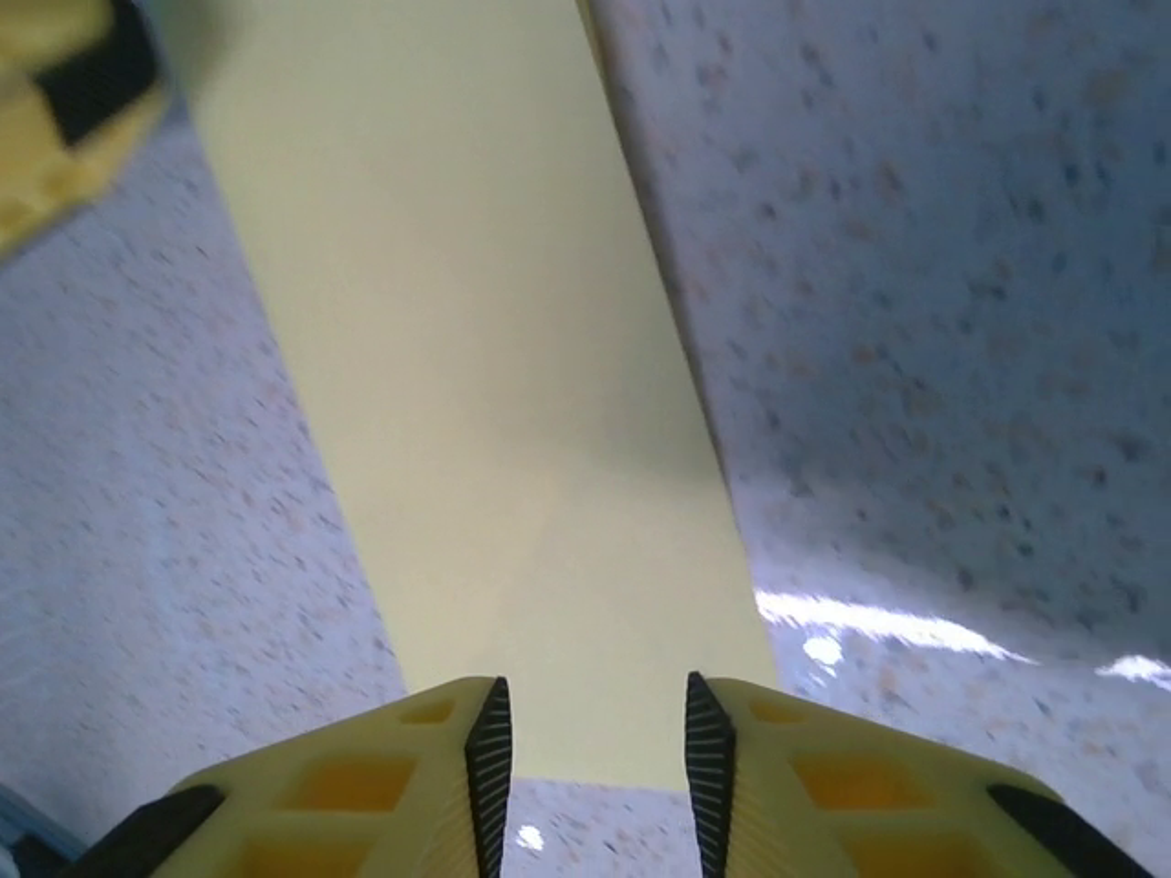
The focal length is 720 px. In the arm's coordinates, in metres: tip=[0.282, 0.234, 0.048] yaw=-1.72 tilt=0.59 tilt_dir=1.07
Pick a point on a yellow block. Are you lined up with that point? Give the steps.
Yellow block: at (416, 156)
Where the gripper would land: (719, 593)
Gap right in the image ≈ -0.064 m
Gap up in the image ≈ 0.076 m
Image right, in the arm's axes = (cos(yaw), sin(yaw)) = (cos(-1.72), sin(-1.72)) = (-0.149, -0.989)
Image up, in the arm's axes = (-sin(yaw), cos(yaw)) = (0.989, -0.149)
Move = gap right × image right + gap up × image up = -0.064 × (-0.149, -0.989) + 0.076 × (0.989, -0.149) = (0.085, 0.052) m
New position = tip + move = (0.282, 0.234) + (0.085, 0.052) = (0.367, 0.286) m
Length of the move = √(0.085² + 0.052²) = 0.100 m
Lined up (within 0.02 m)? 0.100 ≥ 0.02, so no
